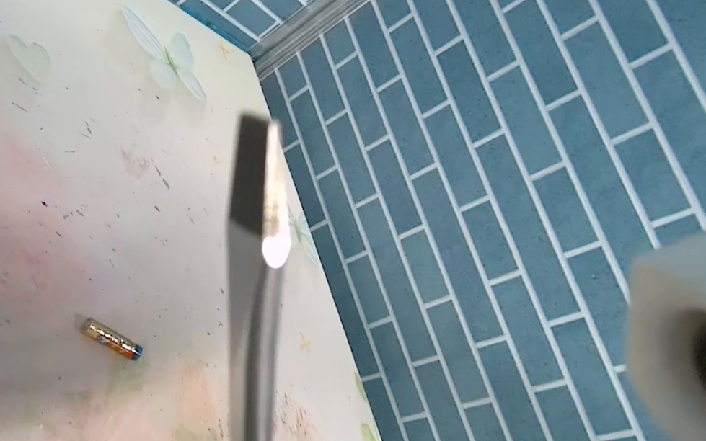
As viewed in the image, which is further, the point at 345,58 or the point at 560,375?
the point at 345,58

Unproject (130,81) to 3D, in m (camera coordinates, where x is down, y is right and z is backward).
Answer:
(-0.117, -0.203, -0.416)

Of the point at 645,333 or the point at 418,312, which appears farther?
the point at 418,312

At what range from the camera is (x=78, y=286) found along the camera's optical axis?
0.278 metres

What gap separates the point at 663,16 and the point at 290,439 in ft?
1.826

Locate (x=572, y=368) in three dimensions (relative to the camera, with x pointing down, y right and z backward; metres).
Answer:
(0.162, 0.240, -0.611)

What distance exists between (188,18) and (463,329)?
495 millimetres

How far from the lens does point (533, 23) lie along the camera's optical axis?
654 millimetres

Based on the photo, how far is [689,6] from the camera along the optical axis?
1.974ft

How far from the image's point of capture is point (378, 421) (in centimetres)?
68.3

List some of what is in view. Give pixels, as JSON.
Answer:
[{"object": "screwdriver", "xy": [257, 354]}]

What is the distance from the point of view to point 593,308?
1.994 feet

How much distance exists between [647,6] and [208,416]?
0.597 meters

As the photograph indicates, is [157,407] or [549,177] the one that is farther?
[549,177]

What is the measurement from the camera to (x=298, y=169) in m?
0.757

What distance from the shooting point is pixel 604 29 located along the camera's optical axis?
0.627 metres

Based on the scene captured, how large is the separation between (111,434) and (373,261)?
1.571 ft

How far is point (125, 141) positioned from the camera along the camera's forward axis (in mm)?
377
